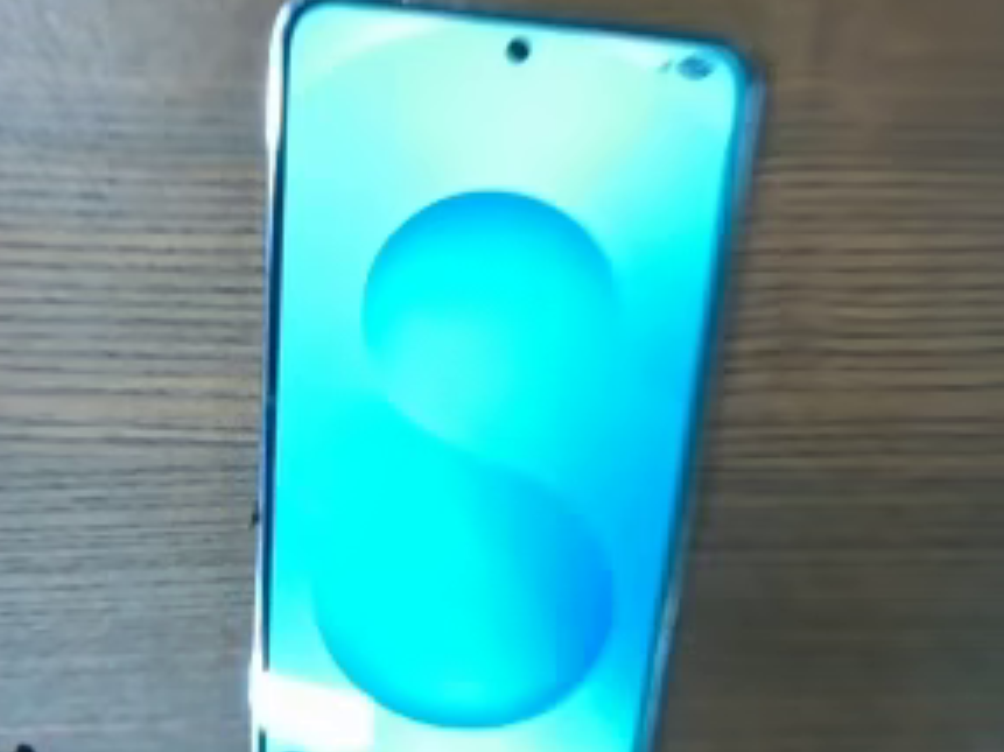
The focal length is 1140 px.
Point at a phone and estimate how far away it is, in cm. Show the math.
Pixel: (505, 152)
Endpoints: (265, 405), (693, 444)
Span in the image = √((693 − 265)² + (444 − 405)²) = 430 px
True span ≈ 6.8 cm
Distance = focal length × true span / span in the image = 1140 × 6.8 / 430 = 18.0 cm
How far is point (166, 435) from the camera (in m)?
0.188
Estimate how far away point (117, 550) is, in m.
0.194
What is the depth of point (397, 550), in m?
0.186
